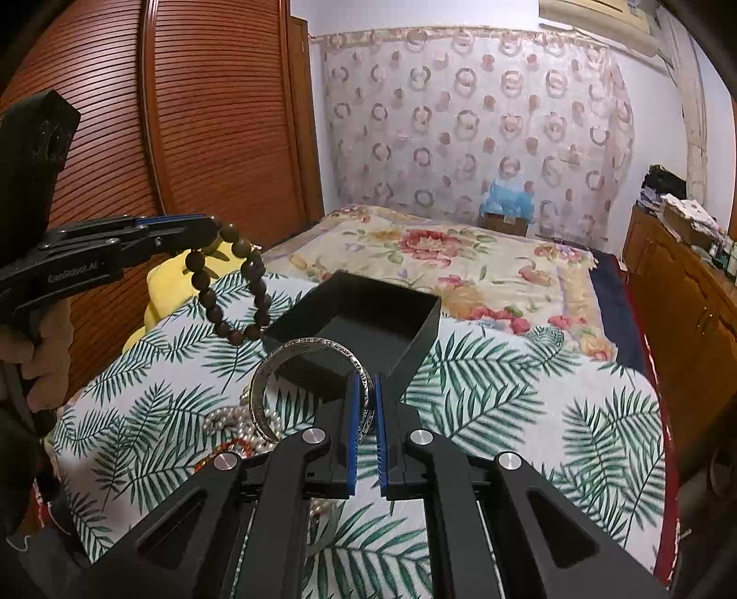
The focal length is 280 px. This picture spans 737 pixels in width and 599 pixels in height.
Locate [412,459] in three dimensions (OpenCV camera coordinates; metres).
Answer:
(0.012, 0.040, 0.069)

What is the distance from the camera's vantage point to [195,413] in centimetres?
24.1

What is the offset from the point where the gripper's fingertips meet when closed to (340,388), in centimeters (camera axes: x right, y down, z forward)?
(-2.2, 2.5, 8.9)

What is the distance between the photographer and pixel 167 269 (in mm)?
586

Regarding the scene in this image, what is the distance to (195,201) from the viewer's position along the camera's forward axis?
31.78 inches

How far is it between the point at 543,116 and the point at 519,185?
562mm

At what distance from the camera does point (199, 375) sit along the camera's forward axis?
284 millimetres

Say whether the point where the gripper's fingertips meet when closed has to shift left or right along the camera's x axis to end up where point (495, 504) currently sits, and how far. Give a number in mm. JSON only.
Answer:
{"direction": "right", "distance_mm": 30}

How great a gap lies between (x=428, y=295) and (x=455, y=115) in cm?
190.5

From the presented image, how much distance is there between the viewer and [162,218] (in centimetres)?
12.6

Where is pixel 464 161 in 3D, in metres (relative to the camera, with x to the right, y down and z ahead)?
(0.678, -1.047, 1.718)

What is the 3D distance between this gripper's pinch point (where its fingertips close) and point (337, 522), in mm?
123

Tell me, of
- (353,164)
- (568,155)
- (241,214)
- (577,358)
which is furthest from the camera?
(353,164)

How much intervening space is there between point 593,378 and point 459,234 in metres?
1.098

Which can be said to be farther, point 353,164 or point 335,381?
point 353,164

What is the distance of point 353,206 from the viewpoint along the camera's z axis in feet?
4.772

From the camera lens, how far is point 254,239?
1135 millimetres

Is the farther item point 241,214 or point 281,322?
point 241,214

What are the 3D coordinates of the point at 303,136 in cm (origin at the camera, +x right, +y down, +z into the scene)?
(-32.6, -88.5, 121.7)

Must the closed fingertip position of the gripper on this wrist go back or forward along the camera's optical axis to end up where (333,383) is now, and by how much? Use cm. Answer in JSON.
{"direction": "forward", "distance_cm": 9.3}

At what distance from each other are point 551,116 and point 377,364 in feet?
6.622

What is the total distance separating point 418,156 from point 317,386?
2025 mm

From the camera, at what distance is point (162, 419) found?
23.2 centimetres

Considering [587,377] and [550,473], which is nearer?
[550,473]

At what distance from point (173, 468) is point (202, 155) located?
39.02 inches

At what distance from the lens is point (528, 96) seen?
1.229 m

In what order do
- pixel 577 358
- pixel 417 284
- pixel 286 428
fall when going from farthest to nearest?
pixel 417 284 → pixel 577 358 → pixel 286 428
